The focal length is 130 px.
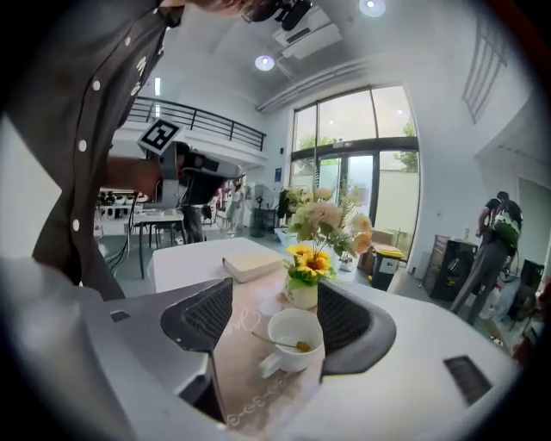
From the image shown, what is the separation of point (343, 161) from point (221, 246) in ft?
11.07

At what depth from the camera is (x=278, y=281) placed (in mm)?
452

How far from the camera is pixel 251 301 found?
0.33m

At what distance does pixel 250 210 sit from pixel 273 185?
1.17 metres

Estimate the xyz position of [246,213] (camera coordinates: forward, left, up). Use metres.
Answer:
(4.858, 1.090, 0.135)

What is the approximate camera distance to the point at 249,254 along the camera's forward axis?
55.9cm

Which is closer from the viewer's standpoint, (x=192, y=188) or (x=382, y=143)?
(x=192, y=188)

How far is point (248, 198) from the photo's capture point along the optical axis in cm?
475.5

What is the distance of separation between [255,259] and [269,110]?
5.80 m

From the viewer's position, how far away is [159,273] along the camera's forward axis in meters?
0.36

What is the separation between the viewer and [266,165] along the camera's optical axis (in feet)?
14.72

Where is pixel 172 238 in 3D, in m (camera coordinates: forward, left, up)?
(2.375, 2.234, -0.468)

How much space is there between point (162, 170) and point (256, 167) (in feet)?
16.78

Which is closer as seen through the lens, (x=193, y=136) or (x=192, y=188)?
(x=192, y=188)

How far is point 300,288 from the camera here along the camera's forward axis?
1.013 ft

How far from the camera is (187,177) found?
0.635ft

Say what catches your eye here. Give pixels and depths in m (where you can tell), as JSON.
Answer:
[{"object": "small white vase", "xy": [301, 294], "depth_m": 0.309}, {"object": "slim gold metal spoon", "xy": [275, 339]}]

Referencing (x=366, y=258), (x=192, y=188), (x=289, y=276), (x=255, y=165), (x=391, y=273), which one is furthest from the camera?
(x=255, y=165)
